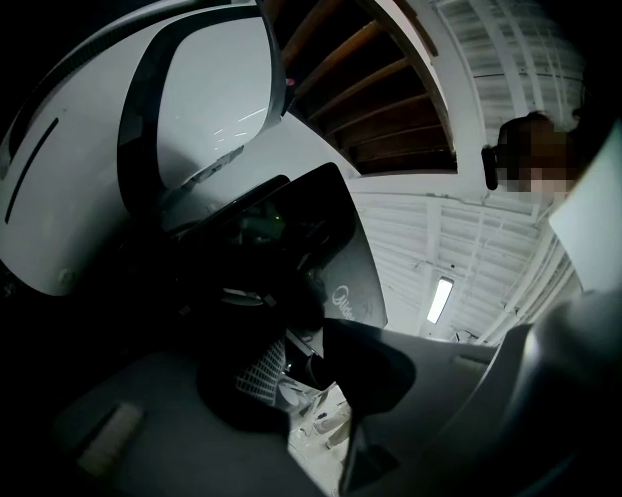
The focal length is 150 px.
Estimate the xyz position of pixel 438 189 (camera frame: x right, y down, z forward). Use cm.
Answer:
(125.8, -57.7, 118.0)

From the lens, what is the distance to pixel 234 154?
2.947ft

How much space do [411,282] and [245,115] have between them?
11.139 ft

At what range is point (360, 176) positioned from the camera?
6.367 ft

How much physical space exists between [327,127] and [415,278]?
2.853m

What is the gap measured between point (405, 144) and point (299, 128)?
1.106 m

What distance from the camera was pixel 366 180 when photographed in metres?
1.833

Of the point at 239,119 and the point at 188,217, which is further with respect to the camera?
the point at 188,217

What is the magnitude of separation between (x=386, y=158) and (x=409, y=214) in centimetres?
84.4

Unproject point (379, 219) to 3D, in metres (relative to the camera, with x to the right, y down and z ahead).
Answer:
(1.178, -0.498, 2.447)

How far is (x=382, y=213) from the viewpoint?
2317 millimetres

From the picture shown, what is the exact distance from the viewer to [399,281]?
300.1cm

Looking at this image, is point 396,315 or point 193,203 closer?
point 193,203

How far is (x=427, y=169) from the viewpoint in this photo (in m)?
1.253

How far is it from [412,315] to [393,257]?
1.899 m

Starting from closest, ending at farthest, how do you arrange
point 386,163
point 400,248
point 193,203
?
point 193,203 < point 386,163 < point 400,248

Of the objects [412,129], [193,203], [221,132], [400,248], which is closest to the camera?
[221,132]

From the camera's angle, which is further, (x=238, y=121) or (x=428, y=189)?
(x=428, y=189)

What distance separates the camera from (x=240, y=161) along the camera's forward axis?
49.48 inches

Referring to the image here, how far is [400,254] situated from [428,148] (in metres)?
1.921

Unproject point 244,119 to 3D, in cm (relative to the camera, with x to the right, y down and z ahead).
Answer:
(-14.9, -29.5, 26.2)

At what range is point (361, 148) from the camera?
157.6cm

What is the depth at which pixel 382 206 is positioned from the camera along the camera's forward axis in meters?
2.225
